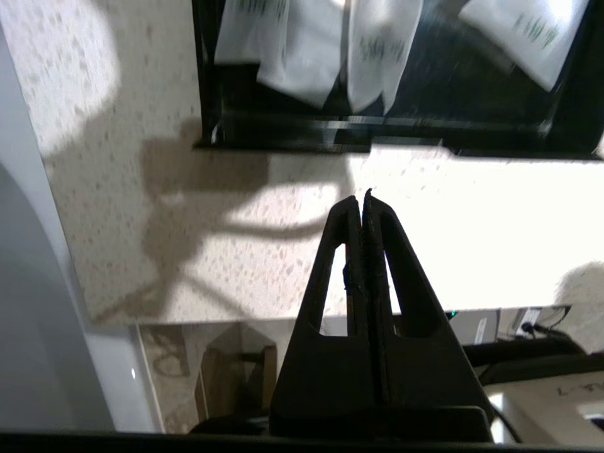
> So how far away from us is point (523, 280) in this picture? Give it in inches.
11.8 in
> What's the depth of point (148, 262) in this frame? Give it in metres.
0.279 m
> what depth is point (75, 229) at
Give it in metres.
0.266 m
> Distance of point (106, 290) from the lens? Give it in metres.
0.288 m
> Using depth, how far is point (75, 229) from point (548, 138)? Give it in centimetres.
29.9 cm
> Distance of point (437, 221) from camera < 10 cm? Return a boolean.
false
